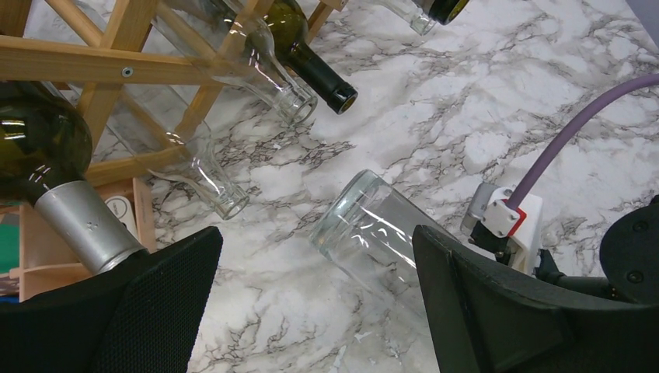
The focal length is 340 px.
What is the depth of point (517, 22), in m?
0.51
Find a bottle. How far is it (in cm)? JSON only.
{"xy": [238, 61], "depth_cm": 23.9}
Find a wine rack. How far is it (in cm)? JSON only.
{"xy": [95, 64], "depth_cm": 19.6}
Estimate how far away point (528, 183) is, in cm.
20.7
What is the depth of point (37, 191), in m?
0.18
